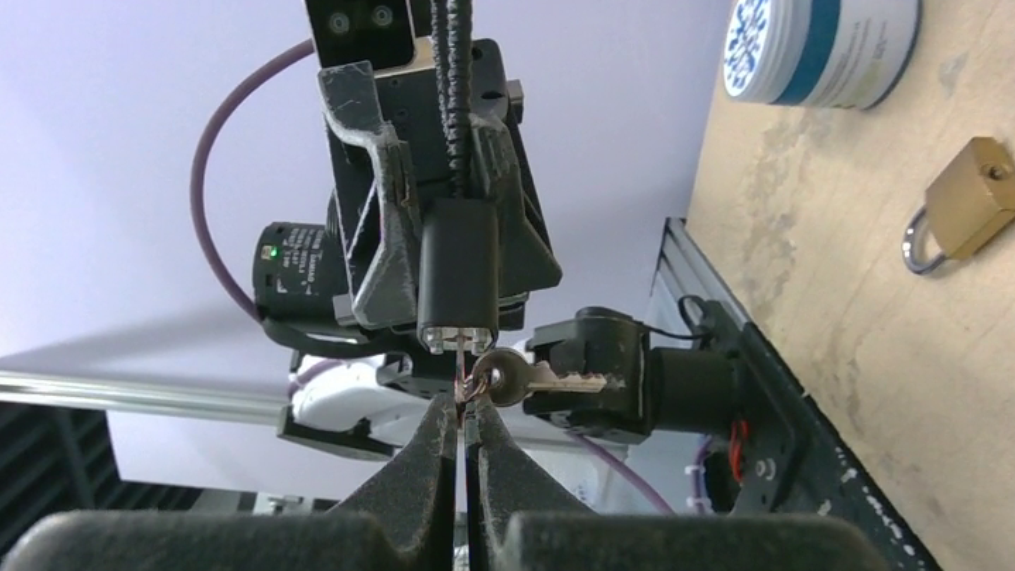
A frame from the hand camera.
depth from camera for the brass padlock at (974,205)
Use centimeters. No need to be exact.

23

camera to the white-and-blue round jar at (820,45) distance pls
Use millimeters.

291

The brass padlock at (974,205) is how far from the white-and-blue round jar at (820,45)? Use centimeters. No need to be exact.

11

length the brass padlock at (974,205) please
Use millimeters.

57

